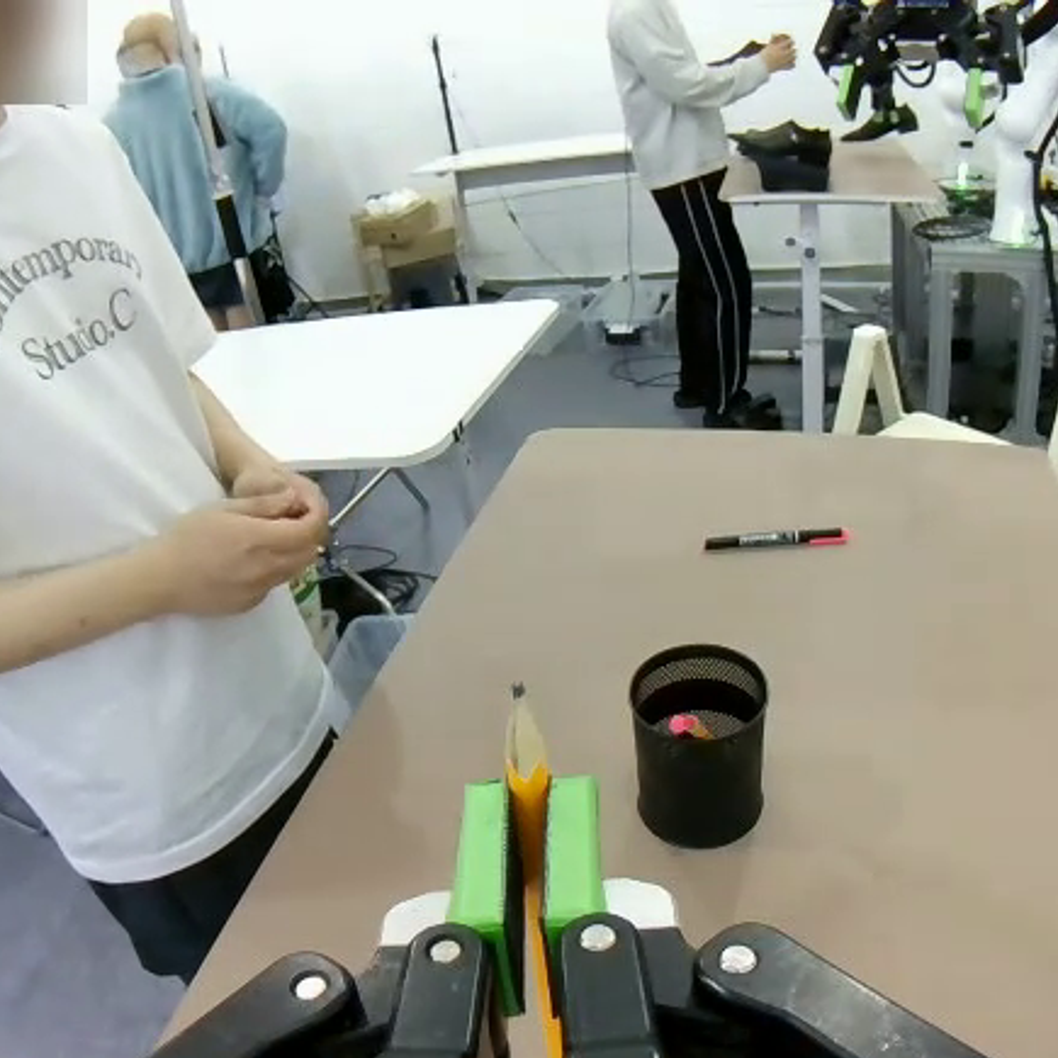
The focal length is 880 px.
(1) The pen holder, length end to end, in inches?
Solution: 5.0 in
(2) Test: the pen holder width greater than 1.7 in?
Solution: Yes
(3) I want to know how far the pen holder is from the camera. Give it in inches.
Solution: 19.7 in
